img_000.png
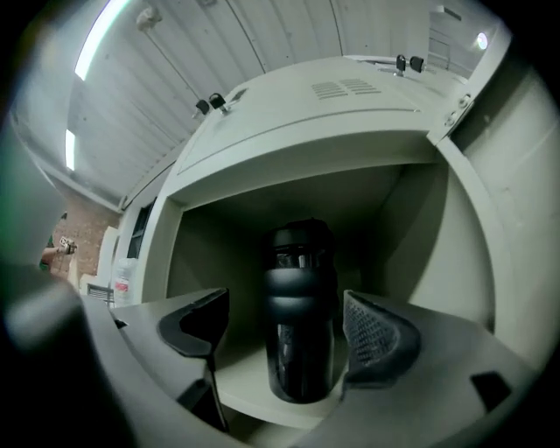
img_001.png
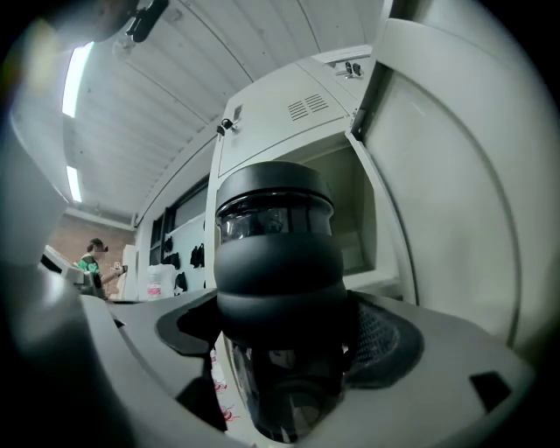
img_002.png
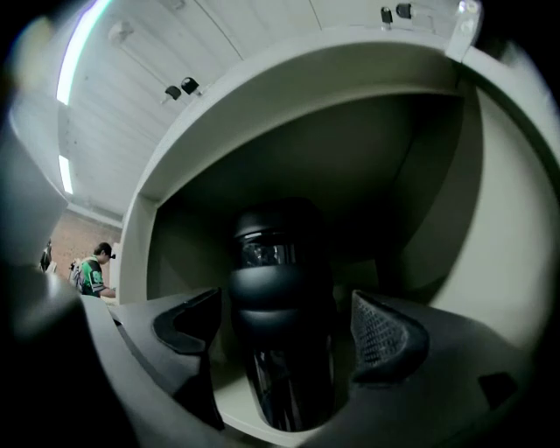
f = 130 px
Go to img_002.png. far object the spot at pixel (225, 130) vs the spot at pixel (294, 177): The spot at pixel (294, 177).
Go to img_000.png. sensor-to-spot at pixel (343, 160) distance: 9.4 cm.
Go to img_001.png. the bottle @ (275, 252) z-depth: 7.6 cm.
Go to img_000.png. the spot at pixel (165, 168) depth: 163.2 cm.
